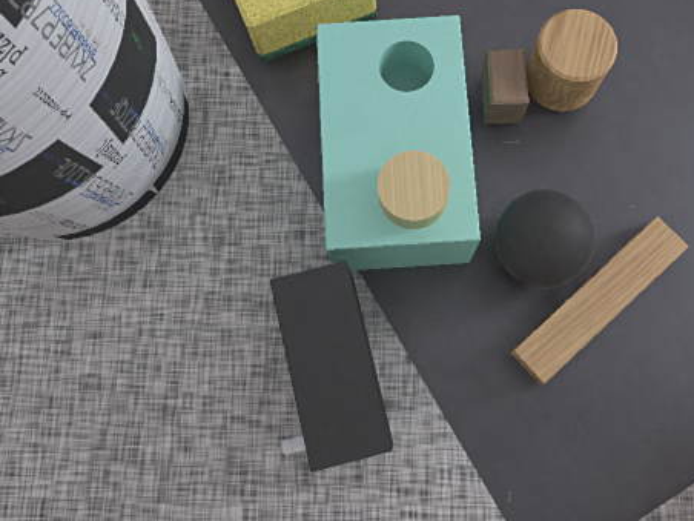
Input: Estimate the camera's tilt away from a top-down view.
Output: Roughly 11°.
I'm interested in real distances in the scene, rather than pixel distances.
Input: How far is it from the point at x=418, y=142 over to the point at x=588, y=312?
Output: Roughly 0.11 m.
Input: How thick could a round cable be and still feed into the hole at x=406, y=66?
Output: Roughly 0.02 m.
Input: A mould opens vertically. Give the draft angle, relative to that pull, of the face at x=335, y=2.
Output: Roughly 1°.
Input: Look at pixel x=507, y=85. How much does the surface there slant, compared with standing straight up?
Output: Roughly 90°.
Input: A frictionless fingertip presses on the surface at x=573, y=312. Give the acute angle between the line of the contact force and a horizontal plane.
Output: Roughly 89°.
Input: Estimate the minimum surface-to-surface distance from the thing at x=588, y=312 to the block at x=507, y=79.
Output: Roughly 0.08 m.
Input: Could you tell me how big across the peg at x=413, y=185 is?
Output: Roughly 0.03 m.
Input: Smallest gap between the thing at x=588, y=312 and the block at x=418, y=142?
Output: Roughly 0.04 m.
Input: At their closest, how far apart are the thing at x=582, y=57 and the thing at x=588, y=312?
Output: Roughly 0.06 m.
